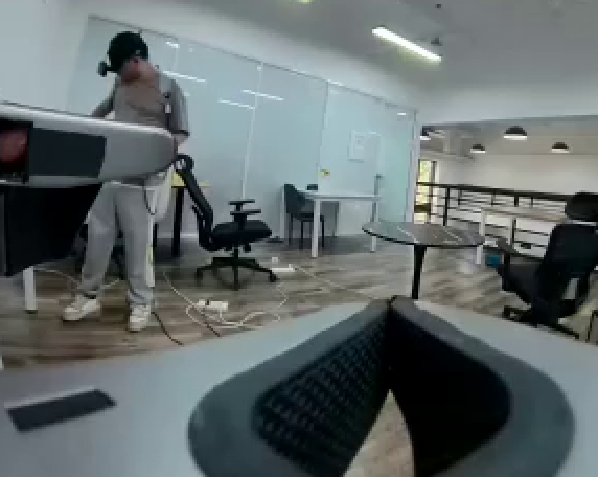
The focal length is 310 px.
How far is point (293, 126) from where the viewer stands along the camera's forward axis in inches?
163.58

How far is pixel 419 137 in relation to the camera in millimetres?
5115

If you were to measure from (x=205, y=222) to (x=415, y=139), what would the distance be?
13.305 ft

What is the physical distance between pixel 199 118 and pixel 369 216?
2882mm

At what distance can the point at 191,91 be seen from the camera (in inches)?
137.76

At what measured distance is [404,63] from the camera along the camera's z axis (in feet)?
15.278

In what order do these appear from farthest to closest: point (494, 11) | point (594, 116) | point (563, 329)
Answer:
1. point (494, 11)
2. point (594, 116)
3. point (563, 329)

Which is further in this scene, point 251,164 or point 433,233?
point 251,164

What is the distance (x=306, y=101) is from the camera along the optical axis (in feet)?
13.580

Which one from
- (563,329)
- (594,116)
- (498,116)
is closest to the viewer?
(563,329)

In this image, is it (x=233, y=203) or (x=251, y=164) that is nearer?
(x=233, y=203)

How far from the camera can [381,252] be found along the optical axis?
161.95 inches

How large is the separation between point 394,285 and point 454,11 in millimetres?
3894

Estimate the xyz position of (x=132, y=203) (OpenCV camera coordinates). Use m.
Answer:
(-0.991, -0.164, 1.894)

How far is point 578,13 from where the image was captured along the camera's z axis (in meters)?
2.301

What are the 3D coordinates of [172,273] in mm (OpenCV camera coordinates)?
(-1085, 317, 2854)

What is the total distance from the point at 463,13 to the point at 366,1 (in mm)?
1476

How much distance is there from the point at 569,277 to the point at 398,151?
4116 millimetres

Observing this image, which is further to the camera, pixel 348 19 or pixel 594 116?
pixel 348 19

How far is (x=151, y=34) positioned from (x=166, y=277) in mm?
2615

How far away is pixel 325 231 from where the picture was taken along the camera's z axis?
15.461ft

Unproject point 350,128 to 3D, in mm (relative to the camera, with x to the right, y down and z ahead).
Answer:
(731, -1642, 4560)

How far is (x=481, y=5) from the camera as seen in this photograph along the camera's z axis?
2.963 m
